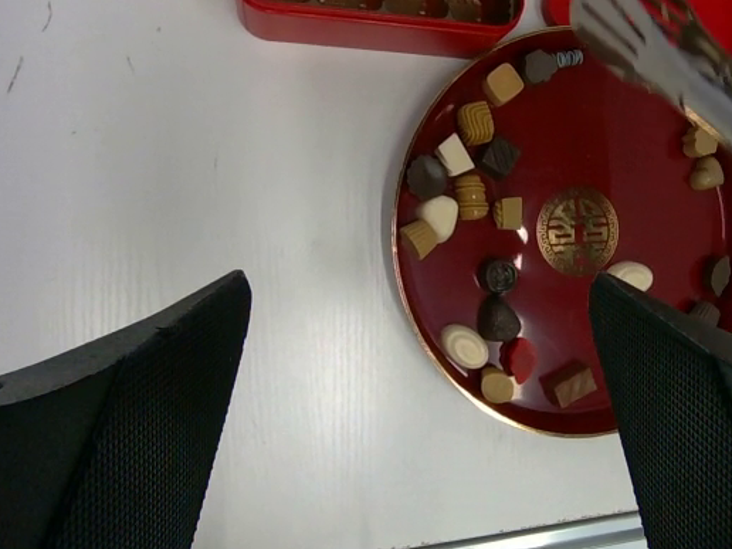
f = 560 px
(1) Quick sanity check: is the gold emblem at column 579, row 222 closer than 650 mm to the end effector tips?
Solution: yep
(2) From fingertips to the plate at column 605, row 165, what's the distance?
Solution: Right now, the plate at column 605, row 165 is 327 mm from the gripper tips.
